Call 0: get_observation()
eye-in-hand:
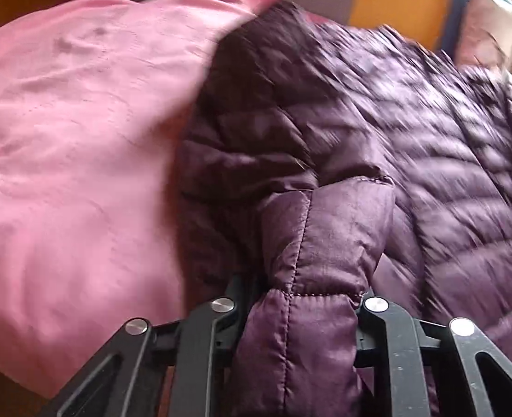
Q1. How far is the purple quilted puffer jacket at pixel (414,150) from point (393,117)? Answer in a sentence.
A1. The vector from the purple quilted puffer jacket at pixel (414,150) to point (393,117) has a length of 0.050 meters.

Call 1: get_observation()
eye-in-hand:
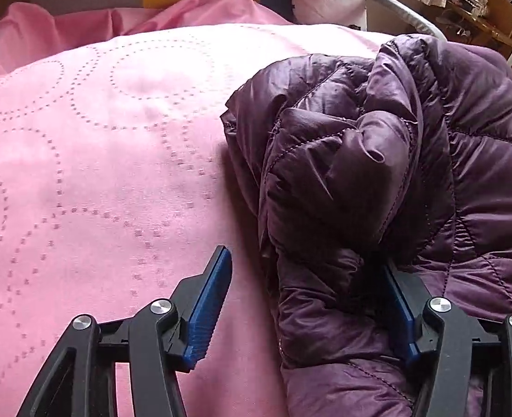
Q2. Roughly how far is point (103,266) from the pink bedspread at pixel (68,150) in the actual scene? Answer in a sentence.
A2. distance from point (103,266) to the pink bedspread at pixel (68,150) is roughly 0.097 meters

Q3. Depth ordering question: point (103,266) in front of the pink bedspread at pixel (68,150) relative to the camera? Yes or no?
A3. Yes

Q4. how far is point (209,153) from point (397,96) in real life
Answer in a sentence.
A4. The vector from point (397,96) to point (209,153) has a length of 0.124 meters.

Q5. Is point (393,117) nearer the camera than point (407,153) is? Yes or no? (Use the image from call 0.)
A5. No

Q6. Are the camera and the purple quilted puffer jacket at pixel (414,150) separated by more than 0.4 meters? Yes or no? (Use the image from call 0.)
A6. No

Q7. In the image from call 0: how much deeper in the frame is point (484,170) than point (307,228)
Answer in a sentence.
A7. The distance from the camera to point (484,170) minus the distance to point (307,228) comes out to 0.114 meters.

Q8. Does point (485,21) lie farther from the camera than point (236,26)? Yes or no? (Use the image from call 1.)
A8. Yes

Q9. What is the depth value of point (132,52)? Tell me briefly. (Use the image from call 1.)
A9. The scene depth at point (132,52) is 0.249 meters.

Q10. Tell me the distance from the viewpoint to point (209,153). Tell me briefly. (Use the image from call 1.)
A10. The scene depth at point (209,153) is 0.186 meters.

